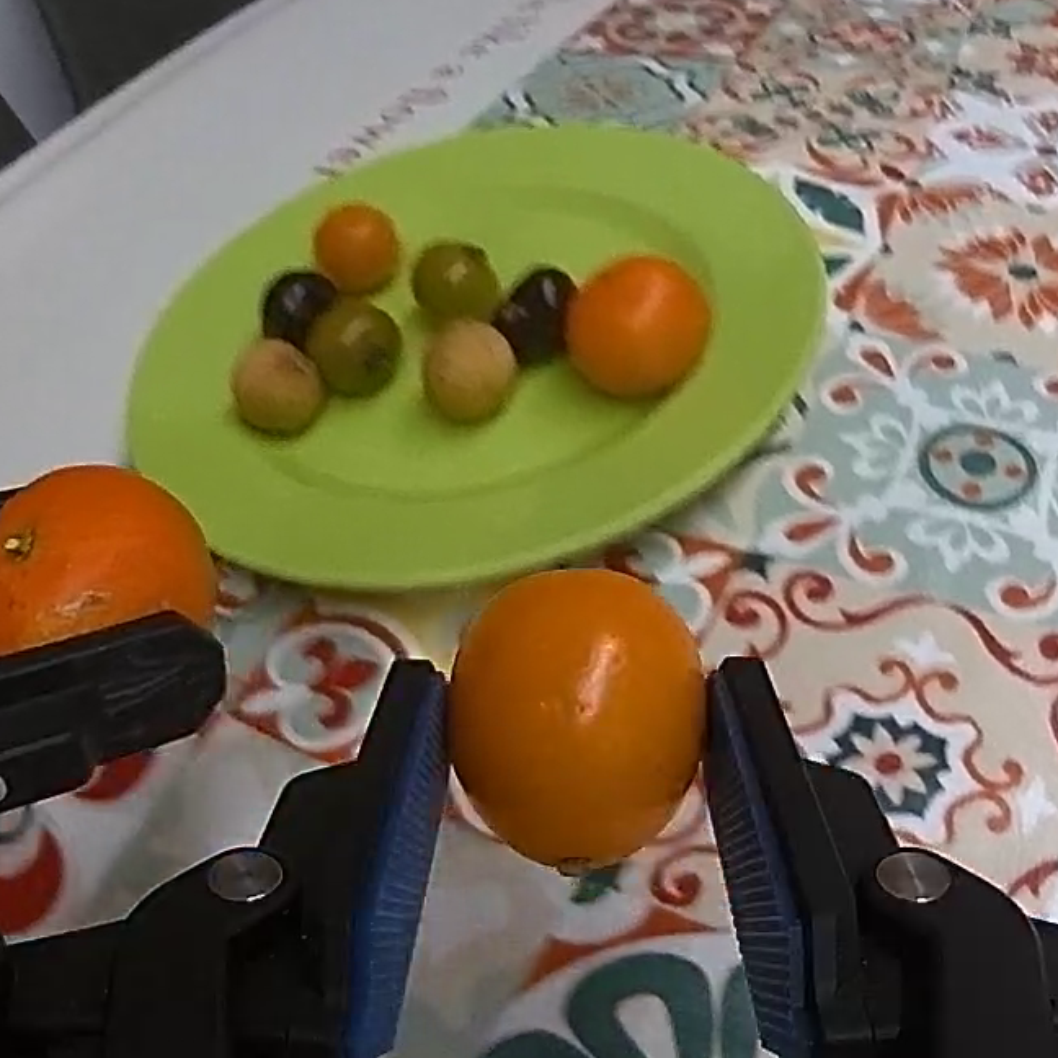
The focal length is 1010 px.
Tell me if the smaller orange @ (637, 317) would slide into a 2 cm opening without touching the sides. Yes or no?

no

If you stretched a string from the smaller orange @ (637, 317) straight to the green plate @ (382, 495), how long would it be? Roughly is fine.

about 8 cm

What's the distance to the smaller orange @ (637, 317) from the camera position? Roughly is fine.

about 26 cm

